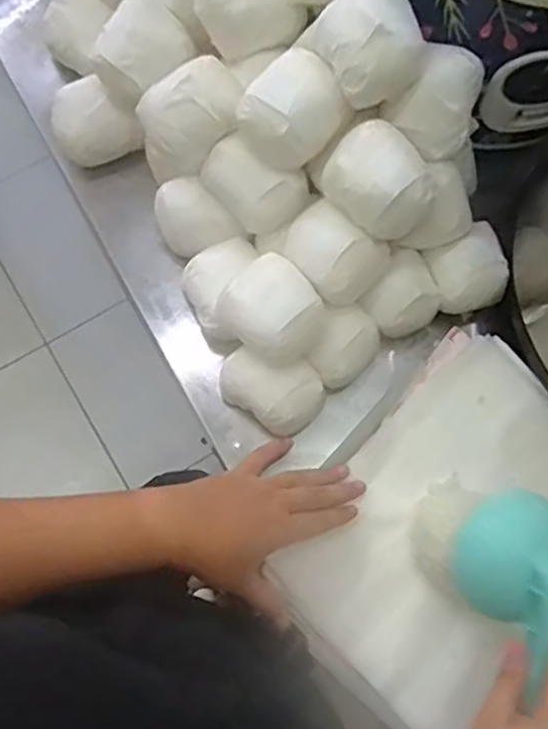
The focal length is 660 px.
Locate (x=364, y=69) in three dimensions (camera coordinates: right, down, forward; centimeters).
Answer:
(6.5, -21.0, 49.2)

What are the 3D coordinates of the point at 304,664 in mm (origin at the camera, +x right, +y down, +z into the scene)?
(23, 227, 482)

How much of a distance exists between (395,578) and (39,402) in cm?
114.6

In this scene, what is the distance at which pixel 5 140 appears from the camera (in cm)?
192.6

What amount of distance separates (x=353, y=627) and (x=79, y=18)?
0.582 m

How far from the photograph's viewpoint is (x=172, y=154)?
1.864 feet

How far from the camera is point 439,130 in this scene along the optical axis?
0.538 metres

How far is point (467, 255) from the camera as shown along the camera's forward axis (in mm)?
561

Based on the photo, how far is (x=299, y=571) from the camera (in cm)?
52.9

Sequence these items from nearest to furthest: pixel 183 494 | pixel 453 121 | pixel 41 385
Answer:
pixel 183 494, pixel 453 121, pixel 41 385

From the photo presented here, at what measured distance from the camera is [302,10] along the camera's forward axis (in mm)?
558

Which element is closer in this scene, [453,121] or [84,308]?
[453,121]

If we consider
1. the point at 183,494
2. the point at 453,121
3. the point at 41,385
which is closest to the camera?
the point at 183,494

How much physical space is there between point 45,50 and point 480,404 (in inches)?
21.14

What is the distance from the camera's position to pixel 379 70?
49.1cm

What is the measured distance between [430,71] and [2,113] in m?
1.679

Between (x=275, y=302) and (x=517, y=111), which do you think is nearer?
(x=275, y=302)

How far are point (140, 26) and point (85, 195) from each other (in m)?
0.153

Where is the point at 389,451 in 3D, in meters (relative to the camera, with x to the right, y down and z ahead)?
(0.098, 0.075, 0.560)

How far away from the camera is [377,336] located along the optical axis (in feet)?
1.854

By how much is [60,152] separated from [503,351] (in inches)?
17.40

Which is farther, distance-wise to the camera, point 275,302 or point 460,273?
point 460,273

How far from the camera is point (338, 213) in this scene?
53.6cm
